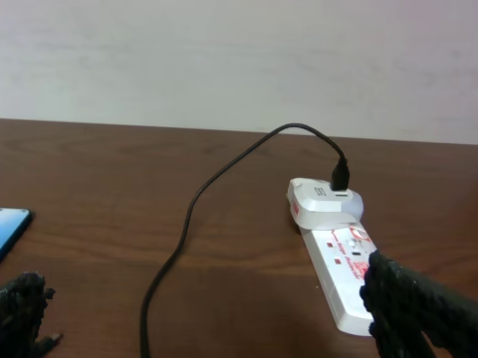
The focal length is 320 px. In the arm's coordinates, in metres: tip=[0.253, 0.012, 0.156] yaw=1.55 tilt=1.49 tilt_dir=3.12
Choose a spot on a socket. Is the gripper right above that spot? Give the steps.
Socket: pixel (340, 268)
Where the gripper would land: below the picture
Error right in the picture ≈ 0.137 m
Error up in the picture ≈ 0.147 m
Picture right, in the arm's axes = (cos(yaw), sin(yaw)) = (cos(1.55), sin(1.55)) = (0.021, 1.000)
Picture up, in the arm's axes = (-sin(yaw), cos(yaw)) = (-1.000, 0.021)
Move = error right · picture right + error up · picture up = 0.137 · (0.021, 1.000) + 0.147 · (-1.000, 0.021) = (-0.144, 0.140) m
New position = tip + move = (0.253, 0.012) + (-0.144, 0.140) = (0.109, 0.152) m
Distance to move = √((-0.144)² + 0.140²) = 0.201 m
Lined up (within 0.02 m)? 0.201 ≥ 0.02, so no
